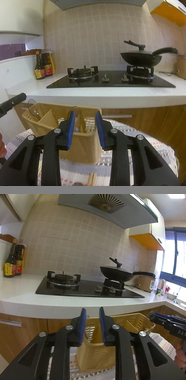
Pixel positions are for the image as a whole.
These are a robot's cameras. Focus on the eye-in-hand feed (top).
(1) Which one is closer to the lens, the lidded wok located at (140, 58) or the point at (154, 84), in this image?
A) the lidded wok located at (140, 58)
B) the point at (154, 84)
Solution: B) the point at (154, 84)
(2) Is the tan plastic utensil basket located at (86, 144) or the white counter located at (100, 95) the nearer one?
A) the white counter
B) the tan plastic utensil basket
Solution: B) the tan plastic utensil basket
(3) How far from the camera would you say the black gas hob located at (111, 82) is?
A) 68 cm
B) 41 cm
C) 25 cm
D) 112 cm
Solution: B) 41 cm
